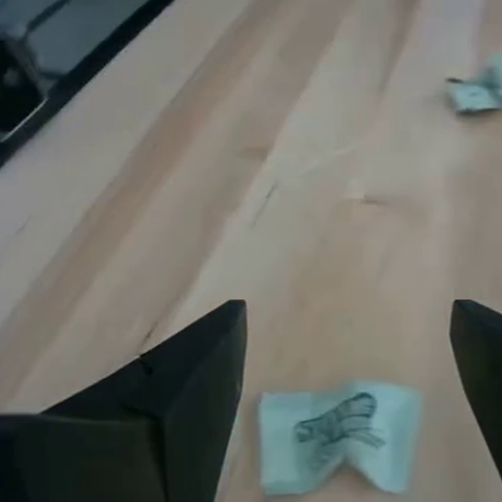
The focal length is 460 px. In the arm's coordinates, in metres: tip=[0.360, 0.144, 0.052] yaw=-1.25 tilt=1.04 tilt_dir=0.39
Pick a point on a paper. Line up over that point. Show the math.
Paper: pixel (349, 425)
Going straight down, the gripper lands at: (366, 413)
Error right in the image ≈ -0.006 m
Error up in the image ≈ -0.004 m
Image right, in the arm's axes = (cos(yaw), sin(yaw)) = (cos(-1.25), sin(-1.25)) = (0.315, -0.949)
Image up, in the arm's axes = (-sin(yaw), cos(yaw)) = (0.949, 0.315)
Move = error right × image right + error up × image up = -0.006 × (0.315, -0.949) + (-0.004) × (0.949, 0.315) = (-0.006, 0.004) m
Goal = tip + move = (0.360, 0.144) + (-0.006, 0.004) = (0.354, 0.148) m
Length of the move = √((-0.006)² + 0.004²) = 0.007 m
Lined up before moving (within 0.02 m)? 0.007 < 0.02, so yes
